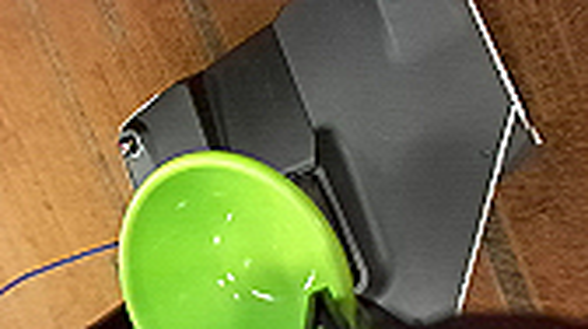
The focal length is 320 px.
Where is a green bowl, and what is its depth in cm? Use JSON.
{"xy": [229, 236], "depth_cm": 15.9}
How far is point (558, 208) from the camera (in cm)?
58.5
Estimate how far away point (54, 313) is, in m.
1.530
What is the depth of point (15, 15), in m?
1.131
